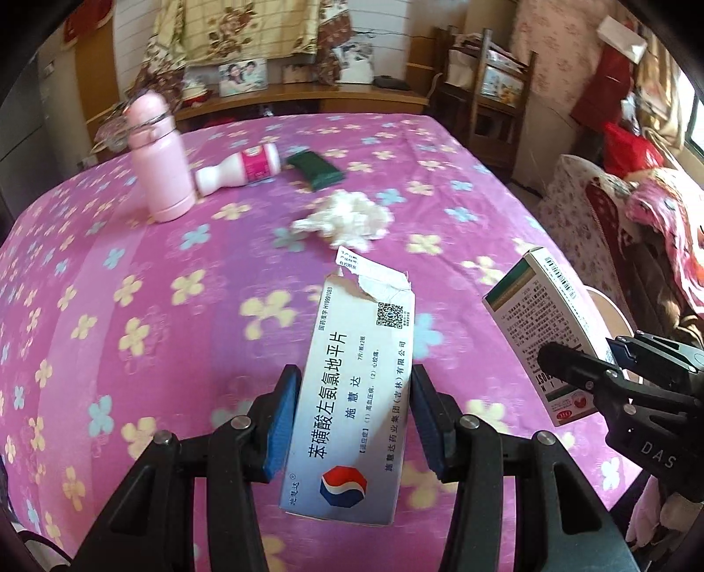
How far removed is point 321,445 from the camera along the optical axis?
0.091 metres

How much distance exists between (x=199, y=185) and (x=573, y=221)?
1039 mm

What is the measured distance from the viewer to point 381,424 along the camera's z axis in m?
0.097

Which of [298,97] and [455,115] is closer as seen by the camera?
[298,97]

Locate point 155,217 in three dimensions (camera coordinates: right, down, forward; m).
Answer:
(-0.253, -0.110, 0.270)

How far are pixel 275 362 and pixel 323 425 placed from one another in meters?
0.103

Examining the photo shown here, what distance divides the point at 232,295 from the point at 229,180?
18.5cm

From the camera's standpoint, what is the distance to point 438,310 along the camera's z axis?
22.5 centimetres

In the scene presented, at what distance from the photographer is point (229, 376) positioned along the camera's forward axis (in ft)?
0.583

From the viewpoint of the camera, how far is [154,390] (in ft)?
0.531

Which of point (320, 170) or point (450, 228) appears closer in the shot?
point (450, 228)

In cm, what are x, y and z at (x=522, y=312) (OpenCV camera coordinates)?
(9.6, 0.5, 13.0)

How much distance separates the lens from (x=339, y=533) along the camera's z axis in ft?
0.396

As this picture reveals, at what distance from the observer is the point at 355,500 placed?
0.080 meters

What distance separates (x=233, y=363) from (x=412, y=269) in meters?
0.177

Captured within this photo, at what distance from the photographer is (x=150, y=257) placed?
24.3 centimetres

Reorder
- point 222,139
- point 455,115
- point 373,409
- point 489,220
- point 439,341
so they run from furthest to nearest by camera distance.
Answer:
point 455,115, point 222,139, point 489,220, point 439,341, point 373,409
